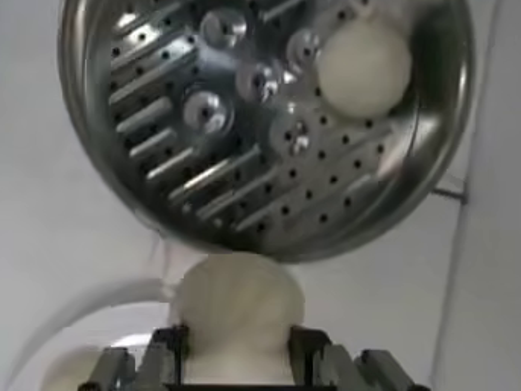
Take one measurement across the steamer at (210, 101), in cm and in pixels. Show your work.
Real span ≈ 28.3 cm
Opposite edges: (66, 101), (473, 101)
Span in pixels = 473 − 66 = 407 px
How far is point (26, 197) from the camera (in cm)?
53.6
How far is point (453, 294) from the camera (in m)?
0.569
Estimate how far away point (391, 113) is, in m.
0.424
